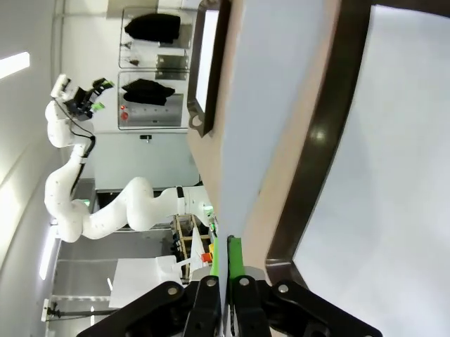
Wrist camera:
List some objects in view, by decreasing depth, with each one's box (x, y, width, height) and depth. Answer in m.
1. black jacket: [122, 79, 53, 27]; 3.908 m
2. black jacket: [124, 13, 57, 31]; 3.389 m
3. white board: [295, 7, 155, 330]; 0.181 m

